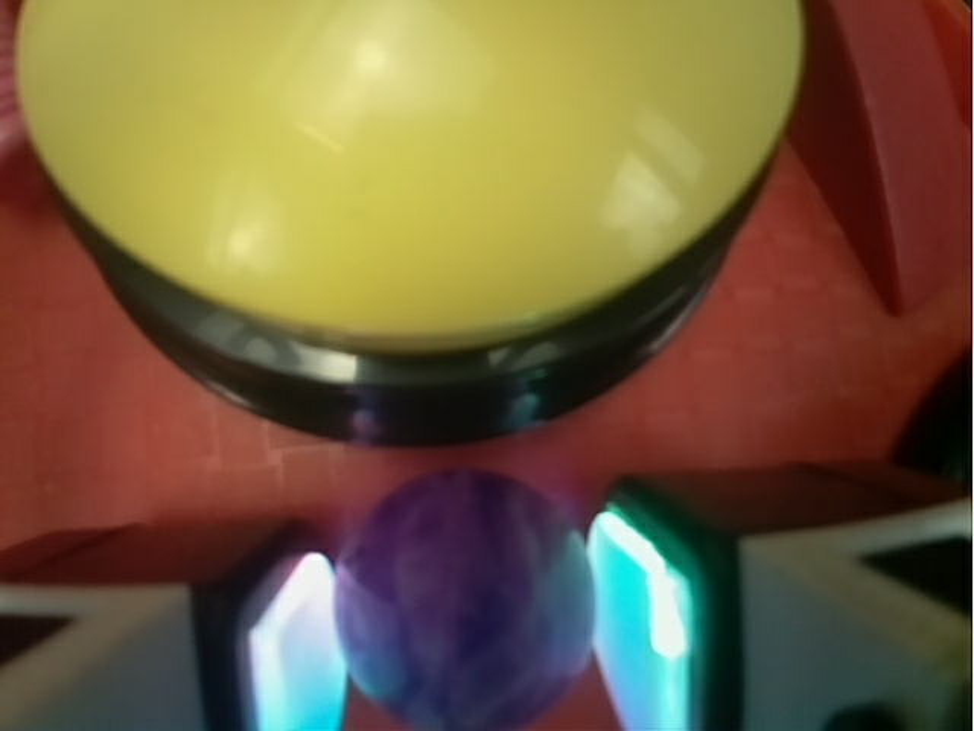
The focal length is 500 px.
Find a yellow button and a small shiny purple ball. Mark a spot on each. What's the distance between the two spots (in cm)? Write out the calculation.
Yellow button: pixel (401, 174), depth ≈ 3.4 cm
Small shiny purple ball: pixel (464, 605), depth ≈ 4.2 cm
Offset in the image plane ≈ 3.3 cm
Depth offset = 4.2 − 3.4 = 0.8 cm
Straight-line distance = √(offset in the image plane² + depth offset²) = √(3.3² + 0.8²) = 3.4 cm
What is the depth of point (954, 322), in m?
0.075
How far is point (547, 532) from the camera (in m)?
0.047
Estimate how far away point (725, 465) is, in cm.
7.0
